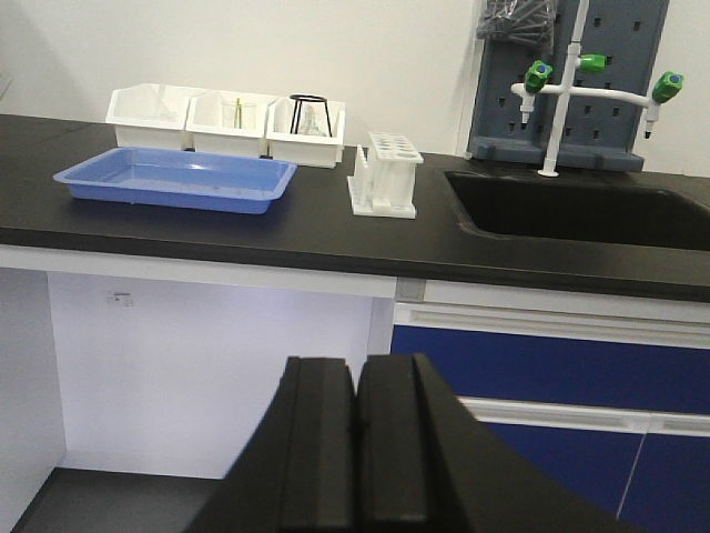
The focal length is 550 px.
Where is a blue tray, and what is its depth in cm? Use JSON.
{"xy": [153, 177], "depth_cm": 98.7}
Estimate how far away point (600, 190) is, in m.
1.203
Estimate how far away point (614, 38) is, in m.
1.270
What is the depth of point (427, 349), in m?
0.765
